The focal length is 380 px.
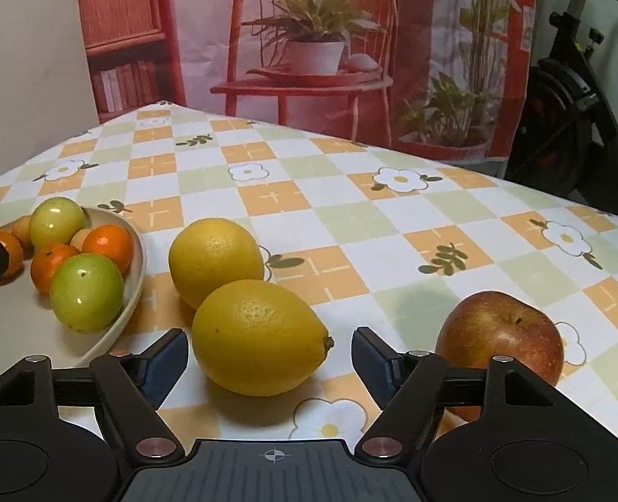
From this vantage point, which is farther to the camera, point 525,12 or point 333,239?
point 525,12

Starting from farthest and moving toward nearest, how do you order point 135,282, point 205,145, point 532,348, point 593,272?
1. point 205,145
2. point 593,272
3. point 135,282
4. point 532,348

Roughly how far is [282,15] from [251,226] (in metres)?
0.675

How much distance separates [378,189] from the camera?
365 mm

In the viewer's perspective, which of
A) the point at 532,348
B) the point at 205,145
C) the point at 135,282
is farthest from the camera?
the point at 205,145

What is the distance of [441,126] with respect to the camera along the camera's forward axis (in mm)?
1042

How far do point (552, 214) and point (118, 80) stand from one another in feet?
2.770

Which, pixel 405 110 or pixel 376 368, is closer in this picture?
pixel 376 368

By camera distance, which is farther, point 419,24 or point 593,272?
point 419,24

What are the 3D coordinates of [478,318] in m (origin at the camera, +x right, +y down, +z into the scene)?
(0.076, 0.030, 0.157)

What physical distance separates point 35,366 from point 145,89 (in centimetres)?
84.2

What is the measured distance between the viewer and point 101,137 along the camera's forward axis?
18.92 inches

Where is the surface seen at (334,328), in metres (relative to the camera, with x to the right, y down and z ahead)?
(0.016, 0.046, 0.225)

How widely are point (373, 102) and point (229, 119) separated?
544mm

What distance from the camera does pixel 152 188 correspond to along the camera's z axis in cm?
35.6

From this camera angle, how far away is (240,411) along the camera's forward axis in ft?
0.584

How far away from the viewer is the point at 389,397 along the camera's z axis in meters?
0.097

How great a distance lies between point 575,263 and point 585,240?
0.052 m

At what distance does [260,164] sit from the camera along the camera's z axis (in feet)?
1.313

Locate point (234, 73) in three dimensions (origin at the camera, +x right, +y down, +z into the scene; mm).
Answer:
(-165, -409, 807)

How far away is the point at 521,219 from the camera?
1.080 ft

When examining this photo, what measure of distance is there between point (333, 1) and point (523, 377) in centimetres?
91.2

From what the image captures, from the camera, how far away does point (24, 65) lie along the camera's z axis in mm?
825
